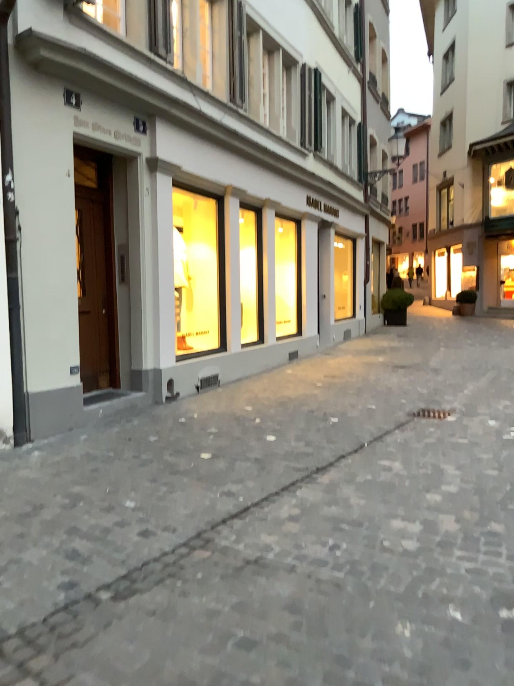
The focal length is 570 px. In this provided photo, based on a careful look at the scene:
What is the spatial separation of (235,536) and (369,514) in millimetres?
800

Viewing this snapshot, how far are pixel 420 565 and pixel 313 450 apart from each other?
2027mm

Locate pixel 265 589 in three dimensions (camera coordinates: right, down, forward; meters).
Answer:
(0.04, 1.12, 2.49)

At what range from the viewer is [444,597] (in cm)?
237

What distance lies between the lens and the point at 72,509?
343 centimetres

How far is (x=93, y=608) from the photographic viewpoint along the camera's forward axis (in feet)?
7.85

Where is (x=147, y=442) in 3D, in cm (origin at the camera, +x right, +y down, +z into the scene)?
(-93, 91, 483)

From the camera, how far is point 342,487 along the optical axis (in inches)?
147

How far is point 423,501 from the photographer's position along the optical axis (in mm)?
3449

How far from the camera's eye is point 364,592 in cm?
243

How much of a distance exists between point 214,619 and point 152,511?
1.21 metres

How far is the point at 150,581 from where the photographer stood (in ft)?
8.55

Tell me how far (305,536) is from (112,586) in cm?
102

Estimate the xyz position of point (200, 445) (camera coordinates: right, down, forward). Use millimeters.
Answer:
(-467, 925, 4785)

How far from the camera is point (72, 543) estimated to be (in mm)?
2984

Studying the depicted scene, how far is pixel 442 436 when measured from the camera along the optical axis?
4.88m
